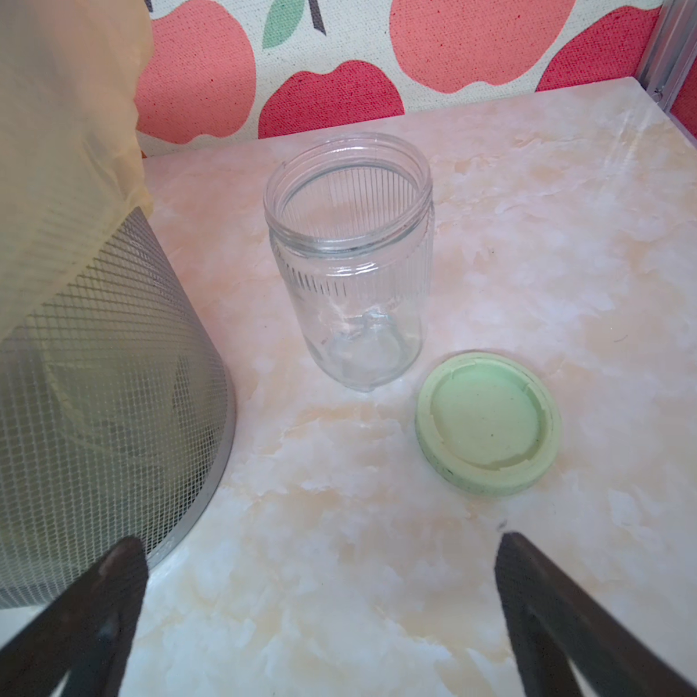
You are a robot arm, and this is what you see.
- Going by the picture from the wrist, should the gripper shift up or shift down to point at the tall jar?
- up
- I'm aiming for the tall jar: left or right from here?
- right
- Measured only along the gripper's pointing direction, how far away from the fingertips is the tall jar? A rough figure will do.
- 4 in
